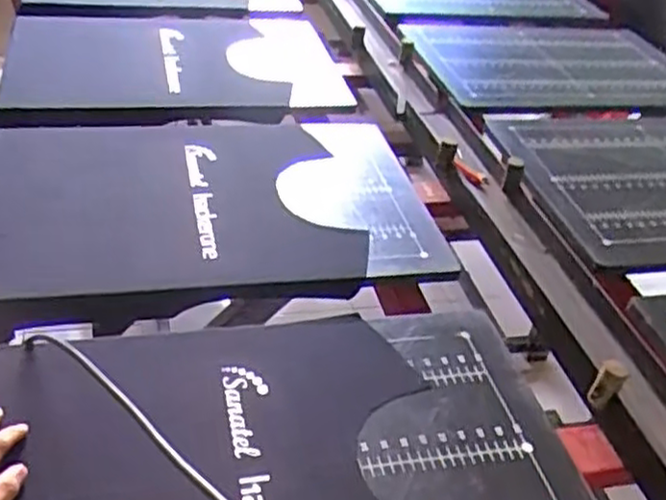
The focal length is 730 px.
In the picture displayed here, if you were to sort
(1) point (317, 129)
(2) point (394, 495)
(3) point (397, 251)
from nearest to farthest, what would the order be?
(2) point (394, 495) → (3) point (397, 251) → (1) point (317, 129)

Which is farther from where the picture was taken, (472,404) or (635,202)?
(635,202)

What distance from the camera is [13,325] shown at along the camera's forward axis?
2.741 ft

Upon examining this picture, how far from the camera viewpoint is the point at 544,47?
5.565ft

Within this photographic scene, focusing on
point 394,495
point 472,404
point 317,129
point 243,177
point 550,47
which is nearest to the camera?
point 394,495

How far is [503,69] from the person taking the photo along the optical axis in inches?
61.56

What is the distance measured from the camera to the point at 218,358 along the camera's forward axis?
30.87 inches

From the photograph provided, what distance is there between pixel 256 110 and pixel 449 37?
0.587 meters

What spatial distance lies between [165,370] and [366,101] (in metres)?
0.819

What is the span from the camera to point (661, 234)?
3.619 ft

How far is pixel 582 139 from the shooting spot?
4.290 feet

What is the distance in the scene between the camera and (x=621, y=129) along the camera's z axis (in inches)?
53.58

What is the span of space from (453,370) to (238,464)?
26.3 cm

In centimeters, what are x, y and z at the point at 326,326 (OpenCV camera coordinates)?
(-0.8, 8.9, 85.4)

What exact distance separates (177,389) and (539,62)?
121.2 cm

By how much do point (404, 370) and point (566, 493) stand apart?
0.663 feet

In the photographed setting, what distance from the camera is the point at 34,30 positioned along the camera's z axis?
5.138ft

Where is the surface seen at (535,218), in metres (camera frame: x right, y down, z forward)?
(0.288, -0.044, 1.053)

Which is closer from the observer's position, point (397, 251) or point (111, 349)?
point (111, 349)

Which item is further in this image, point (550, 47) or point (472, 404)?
point (550, 47)

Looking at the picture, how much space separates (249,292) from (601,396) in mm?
409

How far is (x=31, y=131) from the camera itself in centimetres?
119.9

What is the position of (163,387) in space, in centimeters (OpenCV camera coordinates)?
(-17.3, 14.1, 74.2)
